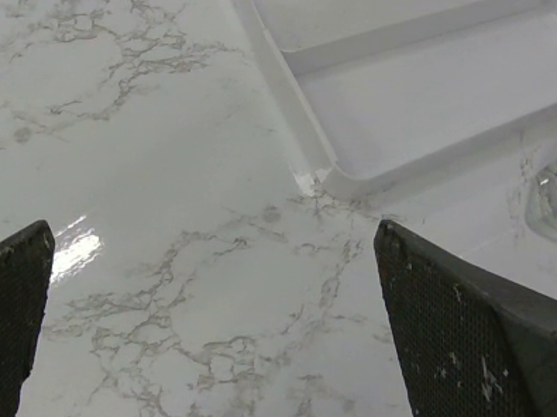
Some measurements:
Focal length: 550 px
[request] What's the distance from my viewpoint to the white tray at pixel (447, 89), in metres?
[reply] I'd say 0.453 m.
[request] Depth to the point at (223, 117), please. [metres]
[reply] Roughly 0.420 m.
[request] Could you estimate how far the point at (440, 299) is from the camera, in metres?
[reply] 0.112 m.
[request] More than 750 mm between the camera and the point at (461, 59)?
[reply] no
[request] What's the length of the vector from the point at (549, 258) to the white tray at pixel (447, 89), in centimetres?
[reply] Looks like 14.7 cm.
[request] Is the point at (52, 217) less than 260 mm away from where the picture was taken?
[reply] no
